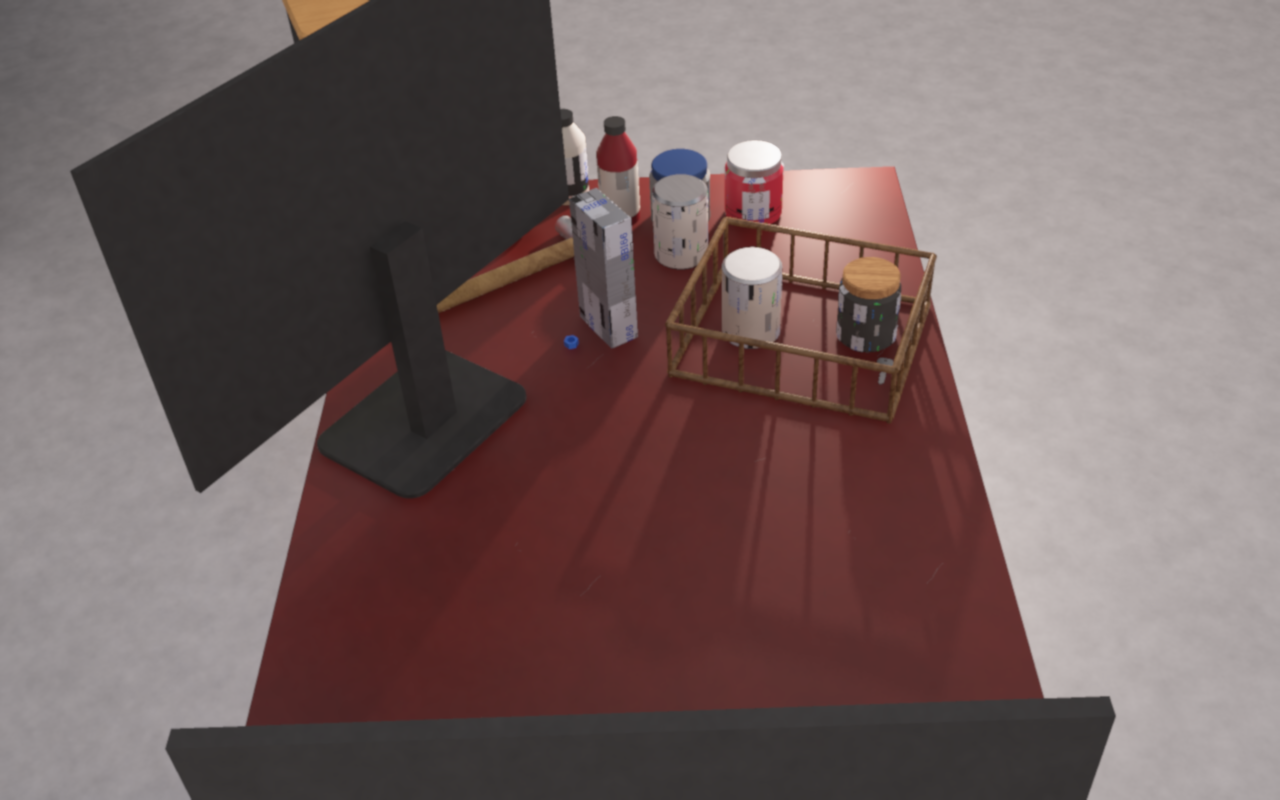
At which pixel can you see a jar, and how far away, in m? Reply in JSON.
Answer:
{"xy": [754, 182], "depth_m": 1.811}

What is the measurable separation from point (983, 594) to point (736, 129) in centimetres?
212.5

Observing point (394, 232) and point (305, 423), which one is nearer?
point (394, 232)

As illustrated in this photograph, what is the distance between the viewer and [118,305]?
2.878m

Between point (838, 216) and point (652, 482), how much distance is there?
57.9cm

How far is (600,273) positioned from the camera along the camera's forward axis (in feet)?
5.315

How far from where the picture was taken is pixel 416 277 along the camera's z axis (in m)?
1.437

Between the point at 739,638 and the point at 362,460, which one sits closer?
the point at 739,638

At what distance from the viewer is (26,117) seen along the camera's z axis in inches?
137.85

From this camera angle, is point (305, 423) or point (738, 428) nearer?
point (738, 428)

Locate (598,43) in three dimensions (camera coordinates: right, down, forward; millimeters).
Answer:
(-115, -990, 3667)

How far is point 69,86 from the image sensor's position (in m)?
3.616

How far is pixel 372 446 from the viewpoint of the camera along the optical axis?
155.9 cm

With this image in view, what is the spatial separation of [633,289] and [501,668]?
53.4 centimetres

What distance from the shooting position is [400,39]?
131.9cm

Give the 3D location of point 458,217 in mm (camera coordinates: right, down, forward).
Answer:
(-207, -208, 1503)

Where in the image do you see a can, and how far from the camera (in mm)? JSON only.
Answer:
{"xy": [752, 295], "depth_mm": 1611}

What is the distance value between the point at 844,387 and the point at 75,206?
228.5cm

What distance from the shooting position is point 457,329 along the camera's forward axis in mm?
1729
